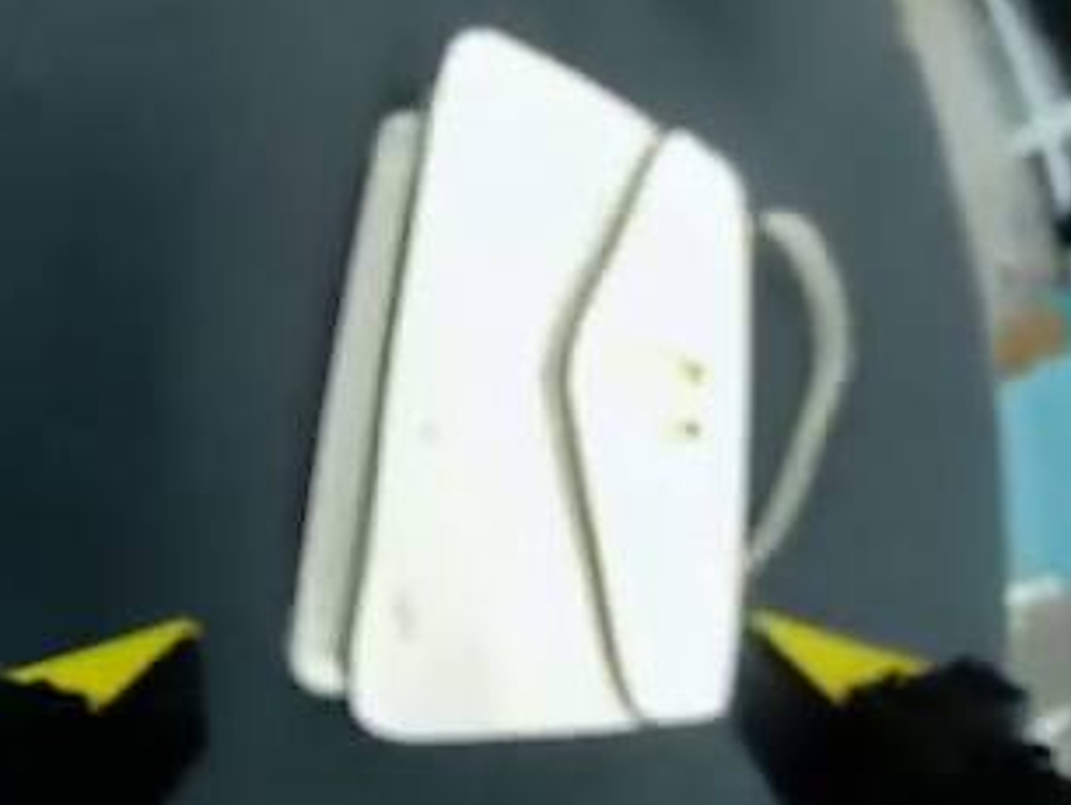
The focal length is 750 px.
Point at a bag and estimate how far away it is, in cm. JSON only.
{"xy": [540, 435], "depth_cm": 19.7}
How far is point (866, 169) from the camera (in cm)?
40.0
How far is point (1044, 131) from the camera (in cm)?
214.3
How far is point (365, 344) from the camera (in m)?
0.24
